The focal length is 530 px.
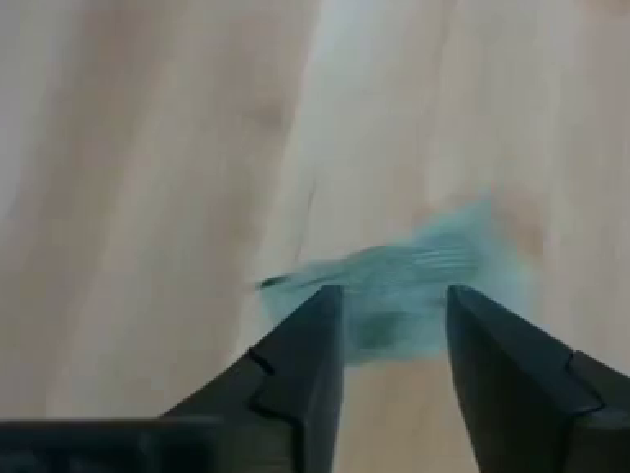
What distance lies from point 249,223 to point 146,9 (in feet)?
0.271

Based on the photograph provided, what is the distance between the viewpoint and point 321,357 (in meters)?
0.074

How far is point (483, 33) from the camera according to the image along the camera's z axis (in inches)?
7.35

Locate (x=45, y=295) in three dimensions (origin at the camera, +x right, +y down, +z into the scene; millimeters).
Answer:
(-76, 17, 157)

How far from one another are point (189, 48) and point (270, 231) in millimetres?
69

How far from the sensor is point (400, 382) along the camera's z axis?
0.155 meters

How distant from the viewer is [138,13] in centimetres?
18.1

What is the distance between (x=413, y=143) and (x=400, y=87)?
21 millimetres

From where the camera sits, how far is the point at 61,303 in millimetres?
157

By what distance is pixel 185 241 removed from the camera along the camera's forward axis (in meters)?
0.163

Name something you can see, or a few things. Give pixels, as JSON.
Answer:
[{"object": "pale green packet", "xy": [403, 285]}]

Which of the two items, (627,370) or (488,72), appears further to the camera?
(488,72)

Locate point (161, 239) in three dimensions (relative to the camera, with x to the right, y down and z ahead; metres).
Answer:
(-0.045, 0.001, 0.163)

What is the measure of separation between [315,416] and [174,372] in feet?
0.322

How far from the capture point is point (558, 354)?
7.3cm

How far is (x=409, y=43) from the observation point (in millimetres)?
184

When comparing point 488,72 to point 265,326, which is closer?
point 265,326
